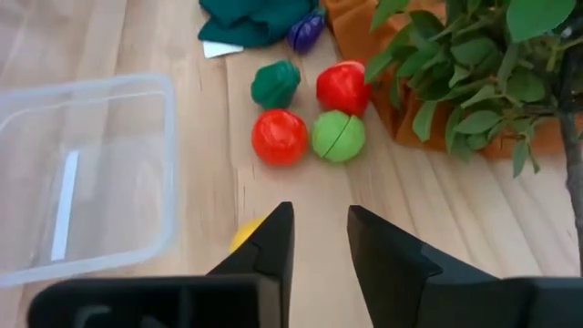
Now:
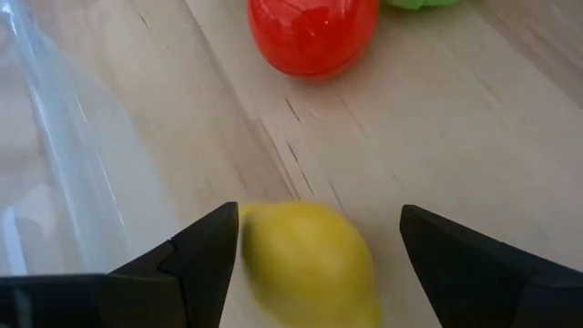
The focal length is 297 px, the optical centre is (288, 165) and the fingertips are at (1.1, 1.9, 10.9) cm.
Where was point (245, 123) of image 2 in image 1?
[229, 168]
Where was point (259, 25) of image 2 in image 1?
[256, 135]
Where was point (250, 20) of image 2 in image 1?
[253, 132]
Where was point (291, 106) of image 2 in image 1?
[253, 170]
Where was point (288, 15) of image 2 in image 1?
[270, 137]
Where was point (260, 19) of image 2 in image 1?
[258, 134]
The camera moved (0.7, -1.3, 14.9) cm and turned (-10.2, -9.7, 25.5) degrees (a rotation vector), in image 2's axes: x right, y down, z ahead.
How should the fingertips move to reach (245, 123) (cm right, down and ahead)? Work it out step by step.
Same point in image 1: (229, 168)
Lens distortion: small
With the camera's turn undone = (229, 168) rotated by (10.2, 9.7, -25.5) degrees = (274, 131)
Shift in x = 274 - 245 = 29 px
Pixels from centre = 274 - 288 = -14 px
Depth = (focal length × move right - pixels from centre × move ahead) / shift = (297 × 0.7 - (-14) × 14.9) / 29 = (207.9 - (-208.6)) / 29 = 416.5 / 29 = 14.4 cm
Right of the camera = (x - centre x) × depth / focal length = (245 - 288) × 14.4 / 297 = -2.1 cm
Down from the camera = (y - centre y) × depth / focal length = (123 - 165) × 14.4 / 297 = -2.0 cm
Offset = (right, down, depth) - fingertips = (-2.1, -2.0, 14.4) - (1.1, 1.9, 10.9) = (-3.2, -3.9, 3.5) cm
Between the fingers? no
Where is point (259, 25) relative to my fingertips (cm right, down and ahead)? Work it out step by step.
Same point in image 1: (256, 135)
Lens distortion: small
With the camera's turn undone = (256, 135) rotated by (10.2, 9.7, -25.5) degrees = (283, 88)
Shift in y = 88 - 25 = 63 px
Pixels from centre = 88 - 165 = -77 px
Depth = (focal length × move down - pixels from centre × move ahead) / shift = (297 × (-1.3) - (-77) × 14.9) / 63 = (-386.1 - (-1147.3)) / 63 = 761.2 / 63 = 12.1 cm
Right of the camera = (x - centre x) × depth / focal length = (259 - 288) × 12.1 / 297 = -1.2 cm
Down from the camera = (y - centre y) × depth / focal length = (25 - 165) × 12.1 / 297 = -5.7 cm
Offset = (right, down, depth) - fingertips = (-1.2, -5.7, 12.1) - (1.1, 1.9, 10.9) = (-2.3, -7.6, 1.2) cm
Between the fingers? no
